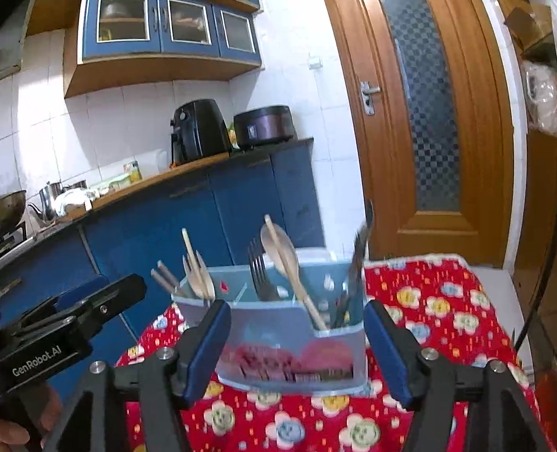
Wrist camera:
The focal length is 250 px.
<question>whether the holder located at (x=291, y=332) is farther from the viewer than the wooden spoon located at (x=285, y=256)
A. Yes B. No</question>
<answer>B. No</answer>
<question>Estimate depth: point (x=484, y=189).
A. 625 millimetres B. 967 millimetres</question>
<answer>B. 967 millimetres</answer>
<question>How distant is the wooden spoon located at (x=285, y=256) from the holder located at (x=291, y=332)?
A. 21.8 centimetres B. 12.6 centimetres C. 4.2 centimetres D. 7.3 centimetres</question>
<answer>D. 7.3 centimetres</answer>
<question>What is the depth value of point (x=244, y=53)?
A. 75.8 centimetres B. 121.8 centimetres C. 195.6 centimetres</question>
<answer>B. 121.8 centimetres</answer>
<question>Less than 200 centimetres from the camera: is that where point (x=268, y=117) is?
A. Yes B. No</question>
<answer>A. Yes</answer>
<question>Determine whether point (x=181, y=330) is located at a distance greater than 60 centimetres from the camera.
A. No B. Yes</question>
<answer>A. No</answer>
